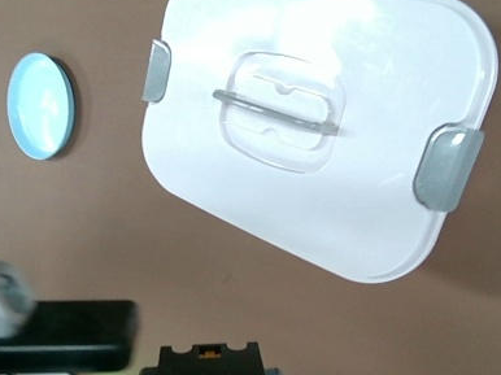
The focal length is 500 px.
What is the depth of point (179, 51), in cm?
51.2
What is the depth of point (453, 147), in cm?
37.3
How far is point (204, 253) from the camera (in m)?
0.729
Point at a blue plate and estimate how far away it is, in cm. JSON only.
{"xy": [39, 97], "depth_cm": 89.4}
